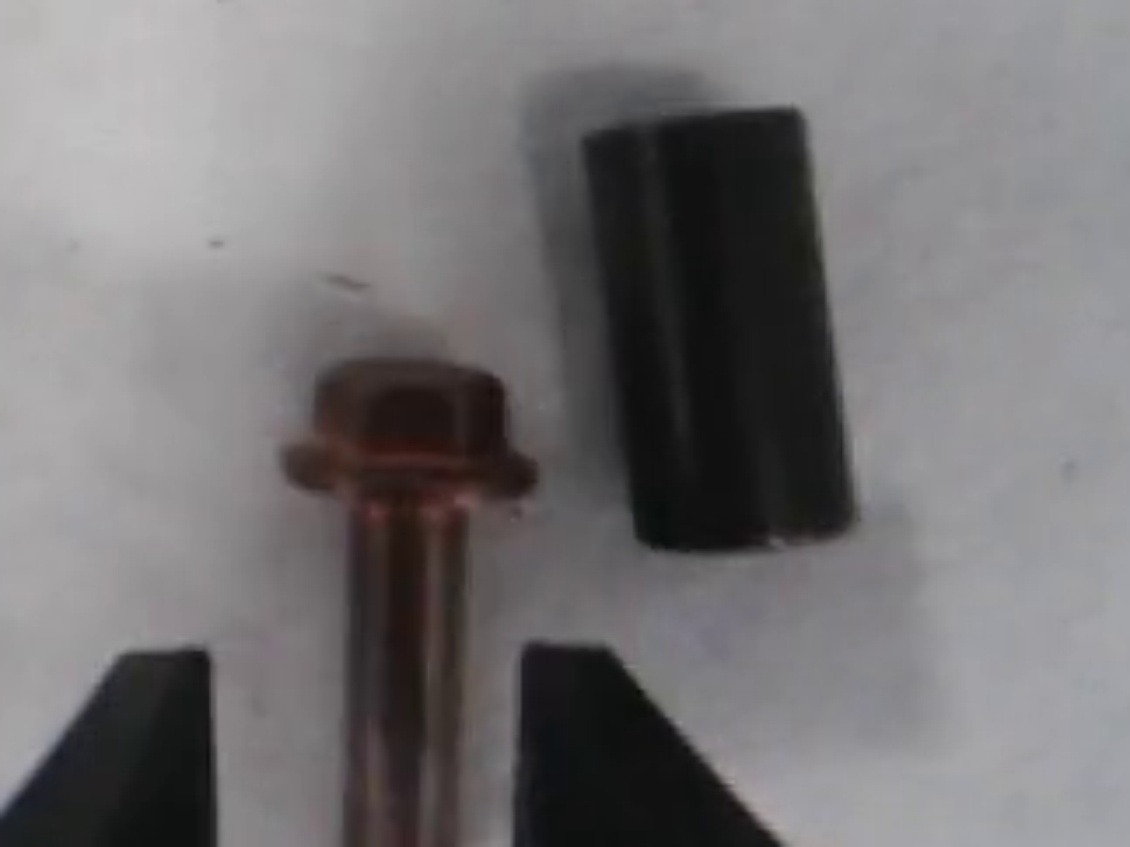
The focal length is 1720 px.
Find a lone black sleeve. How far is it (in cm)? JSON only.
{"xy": [722, 327], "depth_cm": 13.1}
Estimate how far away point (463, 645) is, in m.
0.140
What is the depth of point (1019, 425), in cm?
15.4
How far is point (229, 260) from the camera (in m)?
0.150
